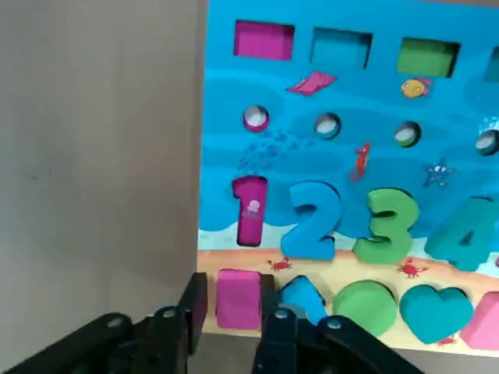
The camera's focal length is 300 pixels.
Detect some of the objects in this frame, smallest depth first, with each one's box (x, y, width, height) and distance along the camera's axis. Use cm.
- blue puzzle board: [199, 0, 300, 250]; 13.9 cm
- blue number two: [281, 182, 61, 77]; 14.9 cm
- green number three: [353, 189, 66, 74]; 15.2 cm
- magenta number one: [232, 175, 35, 72]; 15.2 cm
- blue block: [281, 276, 46, 50]; 16.1 cm
- pink block: [216, 270, 44, 60]; 16.1 cm
- green circle block: [333, 280, 64, 57]; 16.4 cm
- teal heart block: [399, 284, 75, 60]; 16.6 cm

